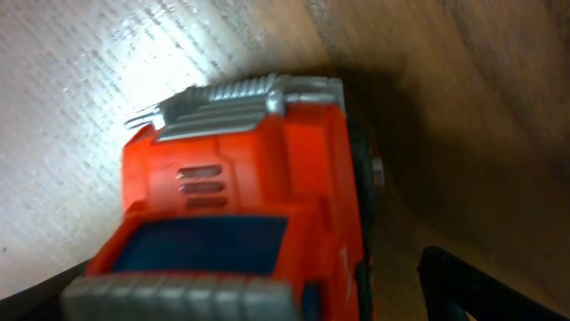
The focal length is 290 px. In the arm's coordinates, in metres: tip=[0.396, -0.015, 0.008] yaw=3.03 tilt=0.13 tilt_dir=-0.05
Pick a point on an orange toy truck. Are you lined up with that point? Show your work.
Orange toy truck: pixel (240, 196)
Spot straight below the gripper: (289, 223)
Offset right in the picture ≈ -0.004 m
Offset up in the picture ≈ 0.040 m
Picture right, in the arm's axes = (cos(yaw), sin(yaw)) = (cos(3.03), sin(3.03)) = (-0.994, 0.111)
Picture up, in the arm's axes = (-sin(yaw), cos(yaw)) = (-0.111, -0.994)
Move = offset right × picture right + offset up × picture up = -0.004 × (-0.994, 0.111) + 0.040 × (-0.111, -0.994) = (0.000, -0.040) m
Goal = tip + move = (0.396, -0.015) + (0.000, -0.040) = (0.396, -0.055) m
Length of the move = √(0.000² + (-0.040)²) = 0.040 m
Lined up (within 0.02 m)? 0.040 ≥ 0.02, so no
